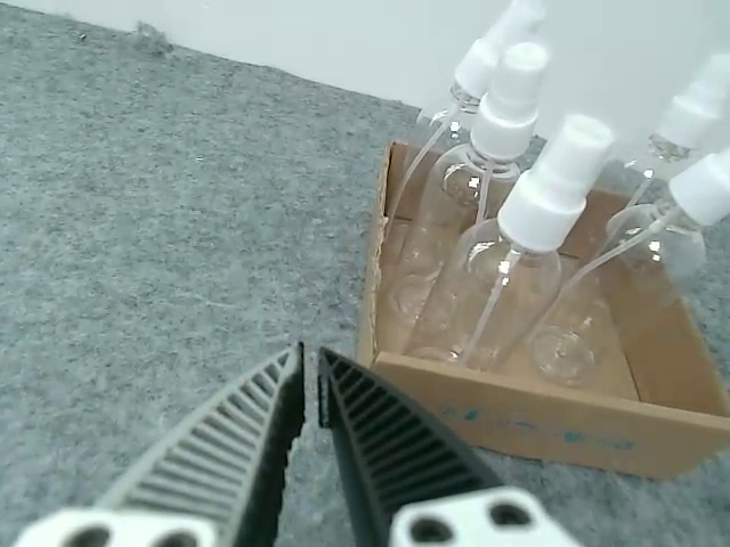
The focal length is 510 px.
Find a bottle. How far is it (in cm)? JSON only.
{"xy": [500, 278], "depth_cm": 18.3}
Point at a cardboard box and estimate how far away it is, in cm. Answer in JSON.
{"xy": [653, 416], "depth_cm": 18.5}
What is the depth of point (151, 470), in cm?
8.6
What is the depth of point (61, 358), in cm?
20.8
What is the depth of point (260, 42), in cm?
37.4
